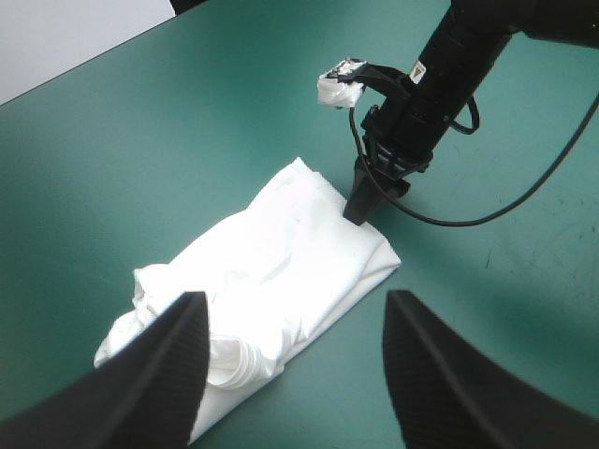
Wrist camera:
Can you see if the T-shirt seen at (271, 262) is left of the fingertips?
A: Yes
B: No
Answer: A
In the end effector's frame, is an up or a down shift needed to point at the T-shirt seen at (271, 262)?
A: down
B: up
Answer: A
